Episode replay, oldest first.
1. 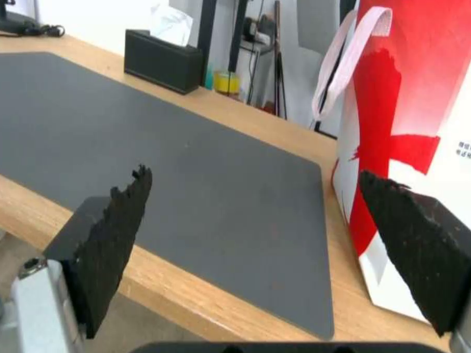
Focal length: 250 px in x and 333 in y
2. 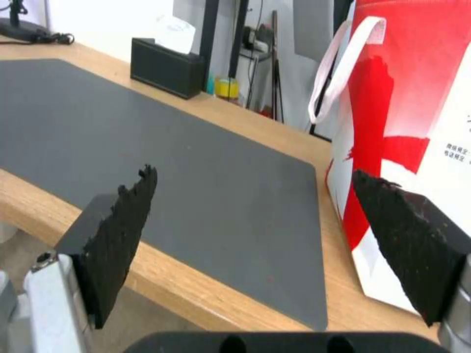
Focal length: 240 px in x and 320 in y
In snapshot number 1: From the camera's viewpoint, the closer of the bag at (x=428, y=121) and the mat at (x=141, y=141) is the bag.
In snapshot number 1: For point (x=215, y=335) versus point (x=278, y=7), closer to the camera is point (x=215, y=335).
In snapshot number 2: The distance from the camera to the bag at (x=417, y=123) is 25.7 cm.
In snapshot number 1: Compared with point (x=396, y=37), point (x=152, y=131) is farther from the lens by 23.0 cm.
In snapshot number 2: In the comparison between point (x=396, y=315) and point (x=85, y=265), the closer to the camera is point (x=85, y=265).
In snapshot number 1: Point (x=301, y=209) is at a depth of 43.4 cm.
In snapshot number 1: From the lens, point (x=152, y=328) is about 111.6 cm away.
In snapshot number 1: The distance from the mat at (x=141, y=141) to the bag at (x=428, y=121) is 43.1 cm.
